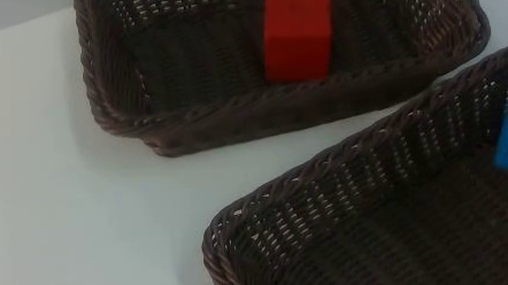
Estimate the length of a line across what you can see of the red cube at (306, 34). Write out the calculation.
Actual size ≈ 5.0 cm
Edge pixels: (263, 34), (331, 34)
Apparent size = 331 − 263 = 68 px
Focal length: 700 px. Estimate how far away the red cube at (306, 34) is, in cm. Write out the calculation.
Distance = focal length × actual size / apparent size = 700 × 5.0 / 68 = 51.5 cm
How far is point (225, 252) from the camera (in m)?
0.44
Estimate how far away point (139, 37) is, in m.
0.61
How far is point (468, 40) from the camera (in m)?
0.50
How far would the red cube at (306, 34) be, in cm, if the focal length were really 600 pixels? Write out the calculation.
Distance = focal length × actual size / apparent size = 600 × 5.0 / 68 = 44.1 cm
